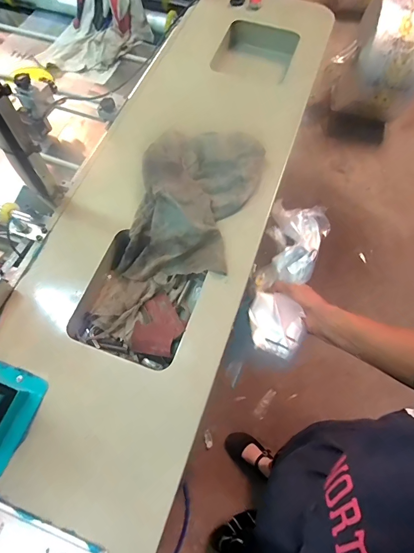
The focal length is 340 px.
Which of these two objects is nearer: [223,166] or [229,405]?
[223,166]

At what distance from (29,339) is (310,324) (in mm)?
415

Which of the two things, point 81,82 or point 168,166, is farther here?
point 81,82

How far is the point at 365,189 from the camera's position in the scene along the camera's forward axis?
67.05 inches

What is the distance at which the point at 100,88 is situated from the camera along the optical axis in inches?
33.39

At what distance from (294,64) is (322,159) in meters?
1.196

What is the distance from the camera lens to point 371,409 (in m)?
1.254

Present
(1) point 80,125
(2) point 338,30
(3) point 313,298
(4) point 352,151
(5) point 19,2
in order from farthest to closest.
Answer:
(2) point 338,30 > (4) point 352,151 > (5) point 19,2 > (1) point 80,125 > (3) point 313,298

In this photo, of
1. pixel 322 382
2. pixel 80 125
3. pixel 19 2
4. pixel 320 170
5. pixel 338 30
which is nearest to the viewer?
pixel 80 125

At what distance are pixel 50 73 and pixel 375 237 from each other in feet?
4.764

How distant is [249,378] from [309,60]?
112.7 centimetres

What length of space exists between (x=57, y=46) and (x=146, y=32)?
0.225m

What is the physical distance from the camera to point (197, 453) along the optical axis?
1294 mm

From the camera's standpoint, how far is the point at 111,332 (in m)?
0.518

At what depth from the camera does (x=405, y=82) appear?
1594 millimetres

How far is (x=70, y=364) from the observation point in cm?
45.1

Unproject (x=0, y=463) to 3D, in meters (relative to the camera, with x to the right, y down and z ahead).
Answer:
(-0.251, 0.226, 0.409)

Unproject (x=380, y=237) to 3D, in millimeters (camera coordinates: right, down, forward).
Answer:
(829, -186, 1604)

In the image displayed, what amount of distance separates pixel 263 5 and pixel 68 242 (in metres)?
0.694

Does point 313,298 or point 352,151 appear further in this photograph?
point 352,151

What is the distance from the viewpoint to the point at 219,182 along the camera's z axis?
55.3 cm

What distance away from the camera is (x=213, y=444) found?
1.301 meters

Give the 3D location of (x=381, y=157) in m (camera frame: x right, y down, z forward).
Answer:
(0.930, -0.631, 1.789)
